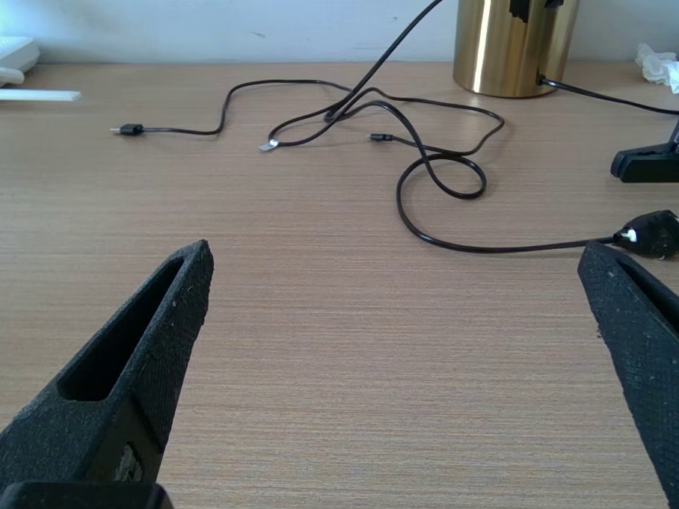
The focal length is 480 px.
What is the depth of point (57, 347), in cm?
26.1
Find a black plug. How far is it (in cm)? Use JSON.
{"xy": [653, 236], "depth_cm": 29.5}
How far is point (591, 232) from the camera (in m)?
0.328
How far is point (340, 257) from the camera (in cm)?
31.2
